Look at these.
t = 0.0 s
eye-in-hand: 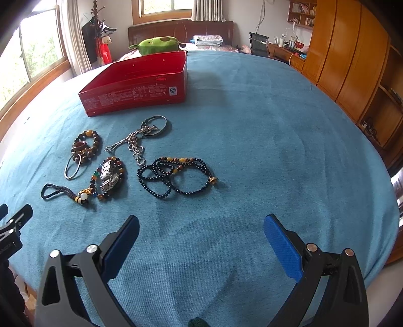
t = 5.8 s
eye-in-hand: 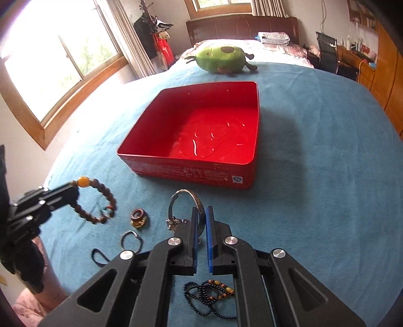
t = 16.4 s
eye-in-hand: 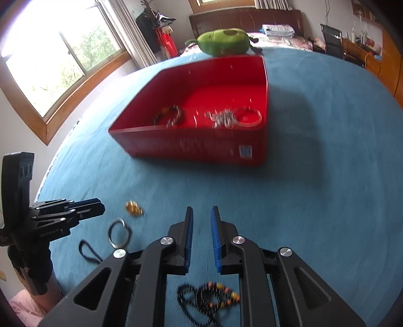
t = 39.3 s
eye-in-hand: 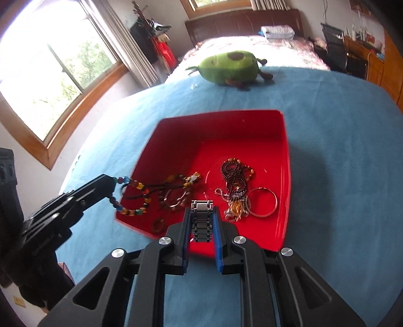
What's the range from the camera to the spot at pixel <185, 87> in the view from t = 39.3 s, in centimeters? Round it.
51 cm.
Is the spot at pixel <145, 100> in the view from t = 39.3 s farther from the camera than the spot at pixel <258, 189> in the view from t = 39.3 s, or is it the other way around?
The spot at pixel <145, 100> in the view from t = 39.3 s.
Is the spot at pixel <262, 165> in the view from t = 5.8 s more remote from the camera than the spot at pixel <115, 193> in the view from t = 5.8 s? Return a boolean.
False
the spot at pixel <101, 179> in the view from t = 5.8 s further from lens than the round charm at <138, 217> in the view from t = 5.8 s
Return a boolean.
True
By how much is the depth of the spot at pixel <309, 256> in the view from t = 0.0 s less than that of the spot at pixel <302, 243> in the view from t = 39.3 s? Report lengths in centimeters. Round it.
11 cm.
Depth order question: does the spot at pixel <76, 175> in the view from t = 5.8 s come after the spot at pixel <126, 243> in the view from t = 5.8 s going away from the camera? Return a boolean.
True
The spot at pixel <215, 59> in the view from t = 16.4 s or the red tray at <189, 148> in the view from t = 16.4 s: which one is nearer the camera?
The red tray at <189, 148> in the view from t = 16.4 s.
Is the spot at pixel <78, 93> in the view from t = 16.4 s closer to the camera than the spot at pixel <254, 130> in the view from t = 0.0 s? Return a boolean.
False
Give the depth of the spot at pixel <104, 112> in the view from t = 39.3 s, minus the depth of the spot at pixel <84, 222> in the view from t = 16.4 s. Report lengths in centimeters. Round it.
110 cm.
